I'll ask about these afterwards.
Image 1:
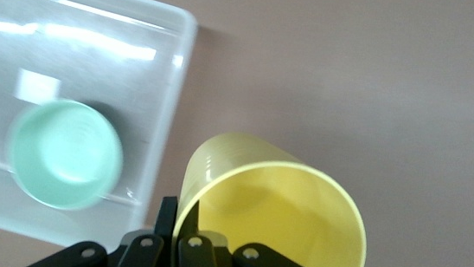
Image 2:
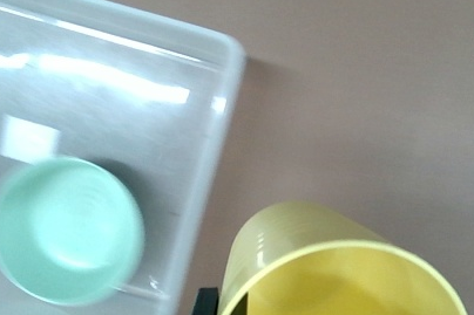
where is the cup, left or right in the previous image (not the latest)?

Left

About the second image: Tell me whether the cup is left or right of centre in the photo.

Left

